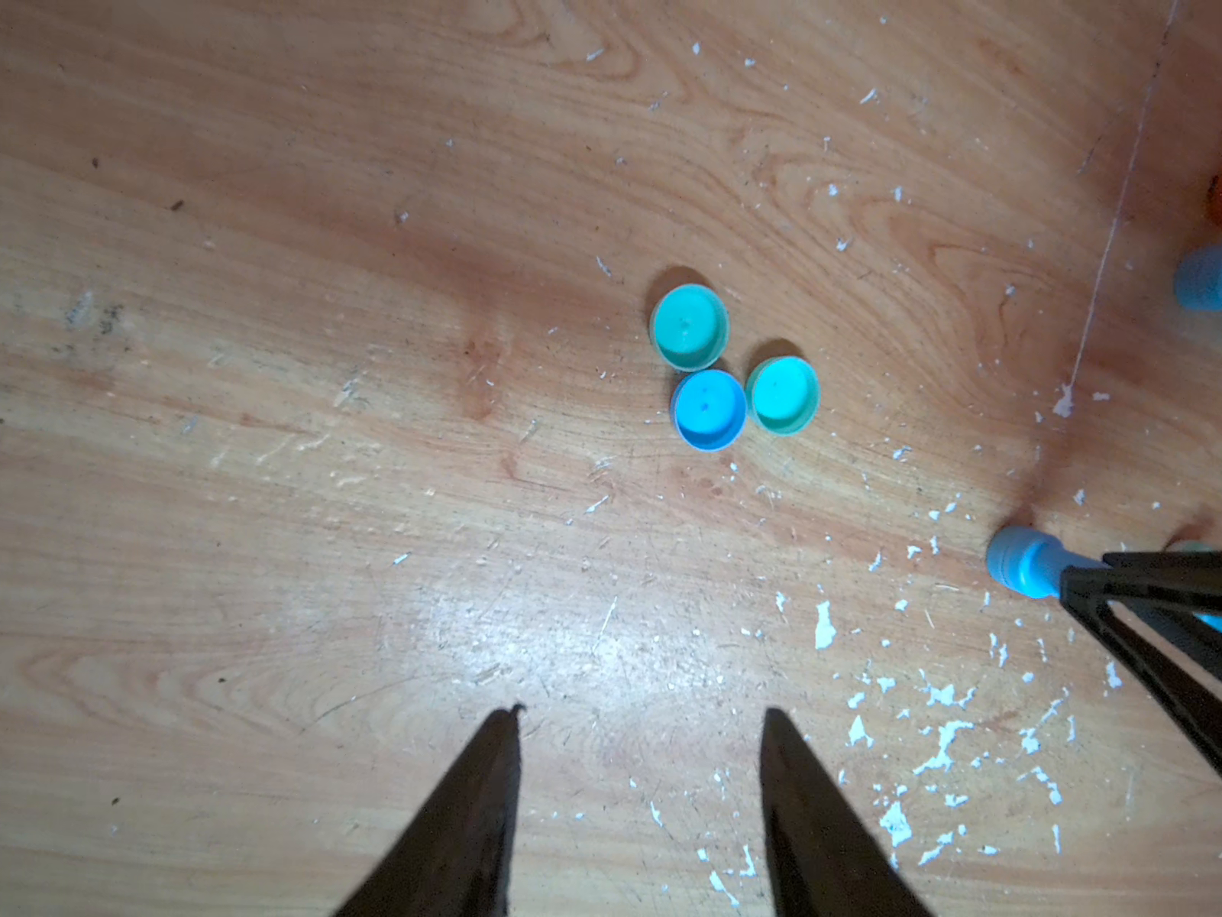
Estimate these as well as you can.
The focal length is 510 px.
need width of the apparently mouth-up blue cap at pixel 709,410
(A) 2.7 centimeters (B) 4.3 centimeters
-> (A)
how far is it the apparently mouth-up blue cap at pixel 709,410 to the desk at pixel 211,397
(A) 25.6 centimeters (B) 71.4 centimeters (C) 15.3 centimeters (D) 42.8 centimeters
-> (C)
